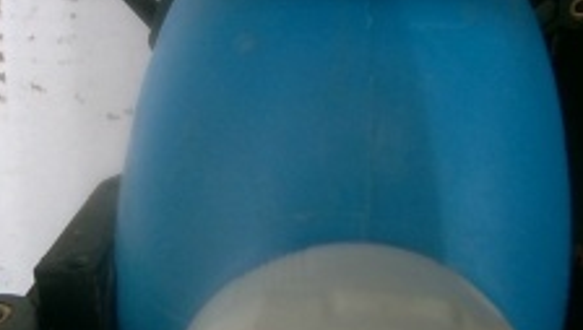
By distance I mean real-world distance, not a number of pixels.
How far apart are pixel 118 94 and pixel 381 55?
28.5 centimetres

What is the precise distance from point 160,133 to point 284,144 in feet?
0.057

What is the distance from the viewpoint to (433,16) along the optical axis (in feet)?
0.242

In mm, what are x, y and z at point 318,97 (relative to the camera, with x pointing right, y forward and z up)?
(3, 71, 8)

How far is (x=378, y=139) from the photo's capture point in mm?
70

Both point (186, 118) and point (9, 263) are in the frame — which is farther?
point (9, 263)

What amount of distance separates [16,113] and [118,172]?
68mm

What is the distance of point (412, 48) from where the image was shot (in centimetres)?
7.2

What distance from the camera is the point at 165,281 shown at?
0.072m

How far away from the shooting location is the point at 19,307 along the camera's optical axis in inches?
2.82

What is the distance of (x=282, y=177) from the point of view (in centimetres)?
6.9

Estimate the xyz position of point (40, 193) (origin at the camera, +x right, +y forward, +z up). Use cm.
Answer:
(-15.5, 33.8, -1.8)

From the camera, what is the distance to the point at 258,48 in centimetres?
7.2

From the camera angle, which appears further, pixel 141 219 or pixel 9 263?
pixel 9 263

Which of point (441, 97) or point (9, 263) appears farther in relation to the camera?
point (9, 263)

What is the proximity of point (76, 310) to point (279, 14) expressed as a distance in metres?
0.048

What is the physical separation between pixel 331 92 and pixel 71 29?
28.7cm

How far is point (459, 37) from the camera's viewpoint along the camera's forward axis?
2.92 inches

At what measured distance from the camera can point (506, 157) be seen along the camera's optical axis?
7.4cm

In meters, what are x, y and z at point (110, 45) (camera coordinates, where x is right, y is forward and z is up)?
(-0.105, 0.323, 0.069)

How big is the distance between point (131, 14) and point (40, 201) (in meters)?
0.127
